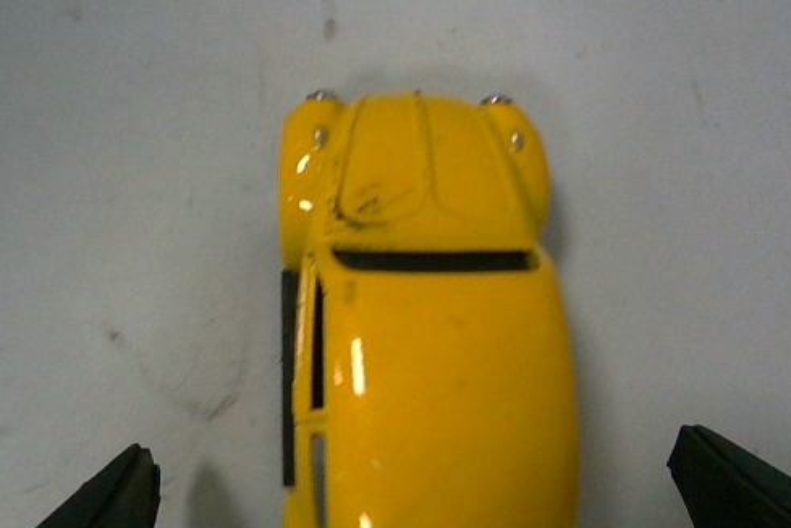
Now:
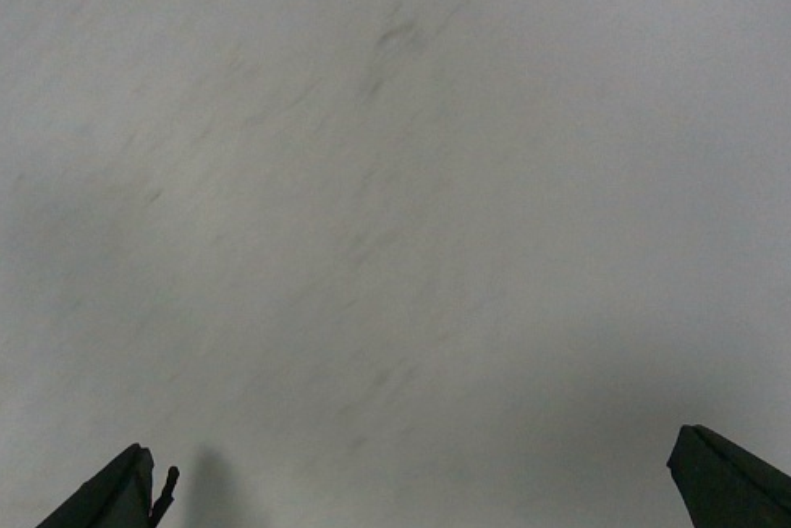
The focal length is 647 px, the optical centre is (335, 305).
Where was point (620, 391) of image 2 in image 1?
out of view
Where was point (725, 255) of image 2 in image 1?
out of view
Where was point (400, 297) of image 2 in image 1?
out of view
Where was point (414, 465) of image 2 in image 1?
out of view
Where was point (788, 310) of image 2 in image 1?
out of view
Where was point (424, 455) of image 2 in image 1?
out of view
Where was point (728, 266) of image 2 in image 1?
out of view
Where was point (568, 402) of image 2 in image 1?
out of view
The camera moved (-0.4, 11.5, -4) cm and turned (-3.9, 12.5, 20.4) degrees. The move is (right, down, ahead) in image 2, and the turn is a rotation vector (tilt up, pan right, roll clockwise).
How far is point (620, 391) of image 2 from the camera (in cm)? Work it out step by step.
Match in image 1: out of view, so can't triangulate
Depth by eye ≈ 14.4 cm
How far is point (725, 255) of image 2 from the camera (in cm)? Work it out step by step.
Match in image 1: out of view, so can't triangulate
Depth by eye ≈ 16.3 cm
